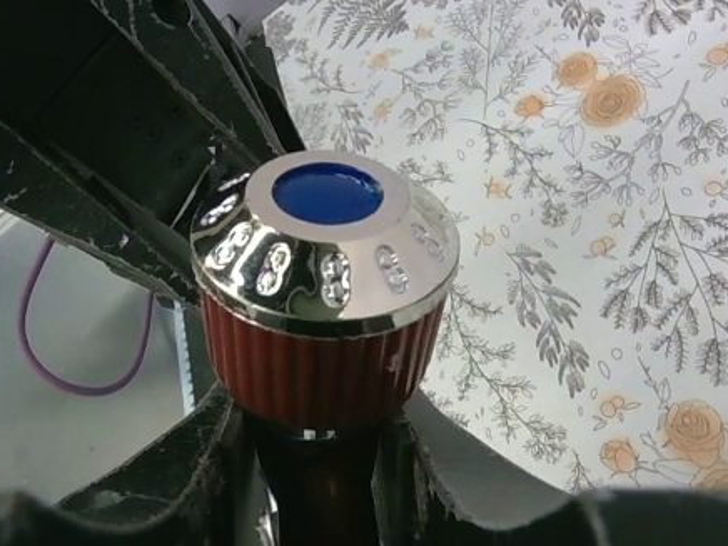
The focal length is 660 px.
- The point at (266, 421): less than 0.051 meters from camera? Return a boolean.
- False
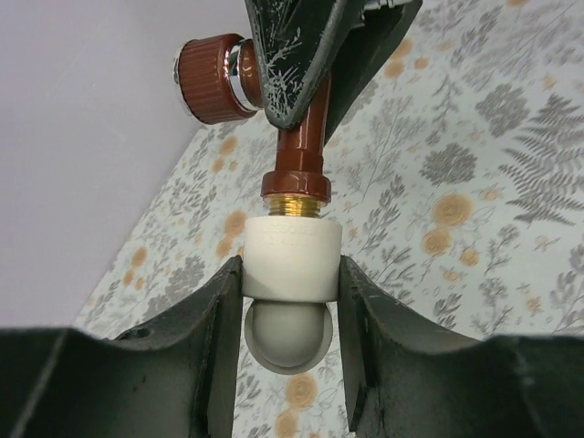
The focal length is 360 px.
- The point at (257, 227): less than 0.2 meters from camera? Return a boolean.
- True
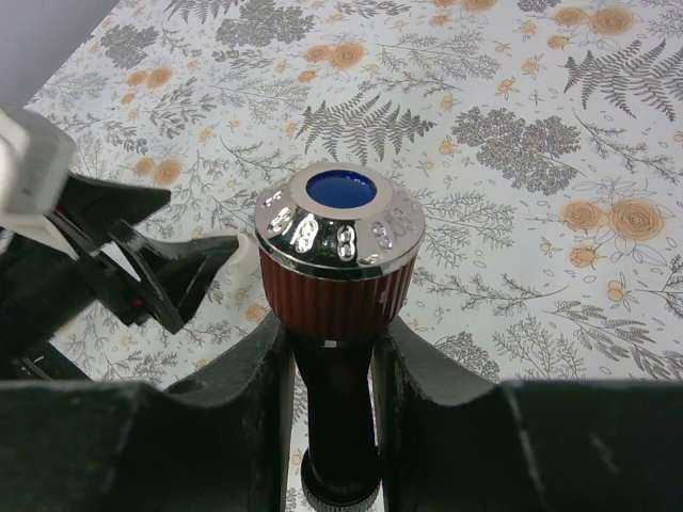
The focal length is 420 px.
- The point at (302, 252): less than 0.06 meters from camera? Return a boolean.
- False
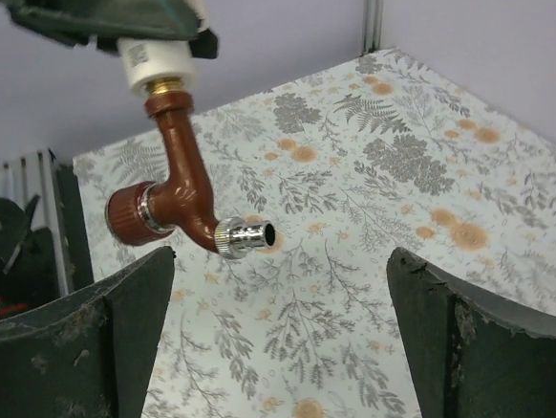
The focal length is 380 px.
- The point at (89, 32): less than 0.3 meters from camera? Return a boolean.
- True
